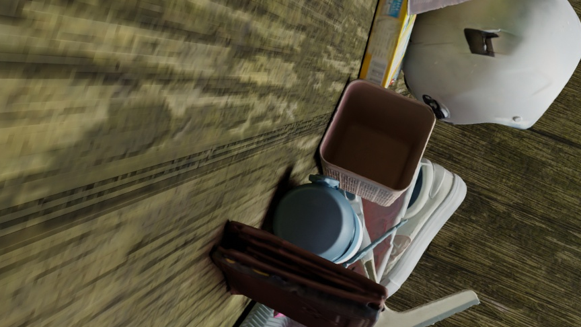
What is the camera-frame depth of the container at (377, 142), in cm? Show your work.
Edges: (399, 93), (357, 196)
Real span across the view ~ 11.0 cm
Span in the image = sqrt((399 - 357)**2 + (196 - 93)**2) = 111 px
Focal length ~ 620 px
Depth = focal length * real span / span in the image = 620 * 11.0 / 111 = 61.4 cm
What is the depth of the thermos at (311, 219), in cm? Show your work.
Edges: (277, 204), (361, 241)
Real span across the view ~ 8.1 cm
Span in the image = sqrt((361 - 277)**2 + (241 - 204)**2) = 92 px
Depth = focal length * real span / span in the image = 620 * 8.1 / 92 = 54.6 cm
